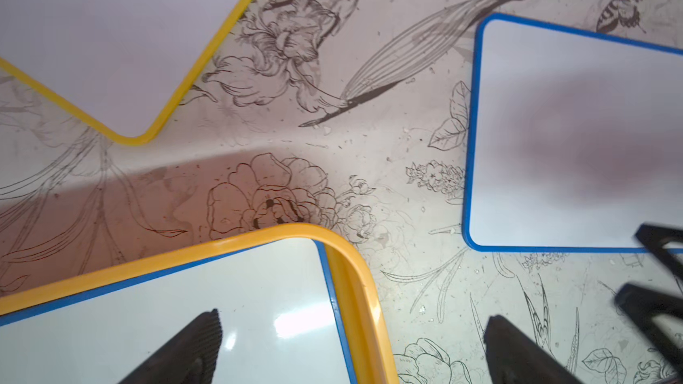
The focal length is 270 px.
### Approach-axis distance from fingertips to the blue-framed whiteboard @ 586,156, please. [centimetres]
The blue-framed whiteboard @ 586,156 is 20.3 cm ahead.

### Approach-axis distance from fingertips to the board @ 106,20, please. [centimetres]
The board @ 106,20 is 16.0 cm ahead.

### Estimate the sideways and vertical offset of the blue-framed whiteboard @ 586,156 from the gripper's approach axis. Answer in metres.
Go 0.246 m right and 0.024 m down.

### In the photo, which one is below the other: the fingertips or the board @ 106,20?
The fingertips appear below the board @ 106,20 in the photo.

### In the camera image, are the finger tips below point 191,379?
No.

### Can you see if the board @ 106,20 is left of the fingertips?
yes

